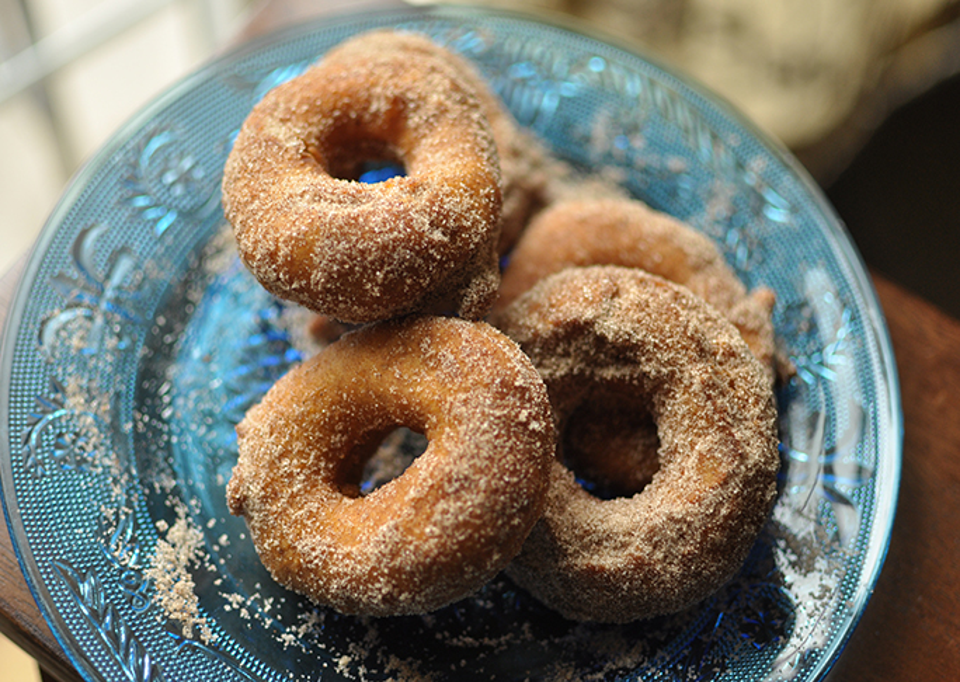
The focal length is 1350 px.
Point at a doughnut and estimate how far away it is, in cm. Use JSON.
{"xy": [689, 453], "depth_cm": 29.8}
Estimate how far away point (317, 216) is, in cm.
28.5
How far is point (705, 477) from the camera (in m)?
0.29
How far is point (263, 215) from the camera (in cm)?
29.1
